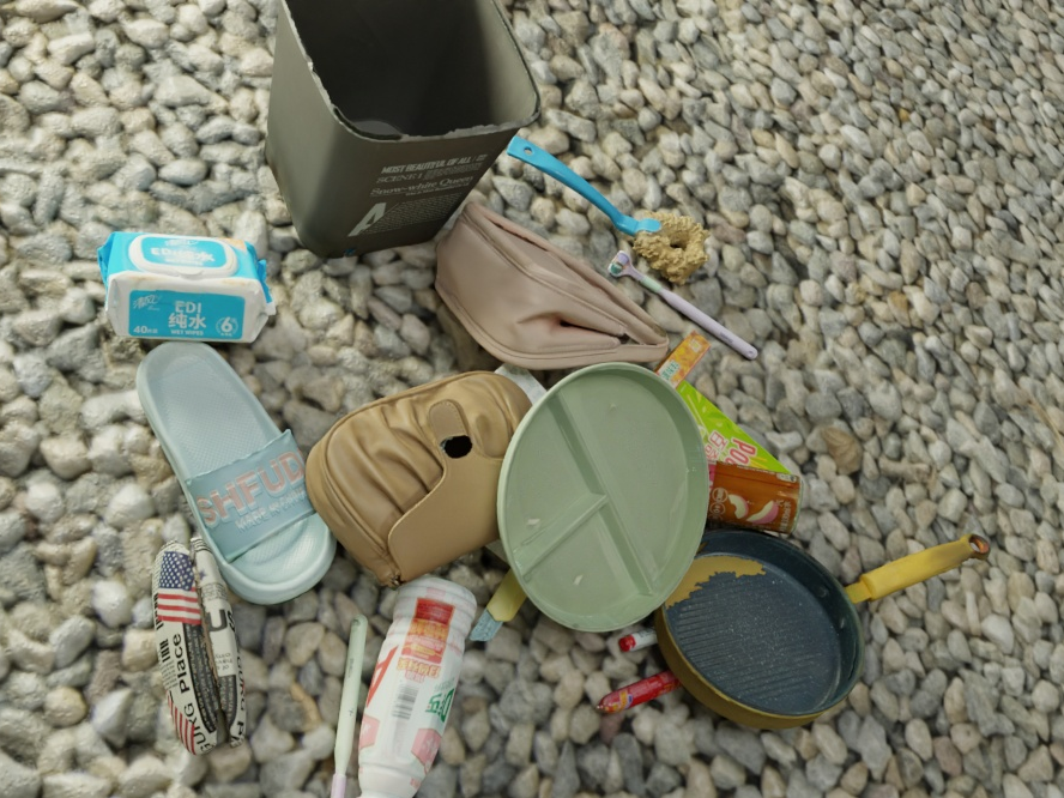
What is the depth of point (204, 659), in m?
0.79
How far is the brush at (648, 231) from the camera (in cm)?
117.5
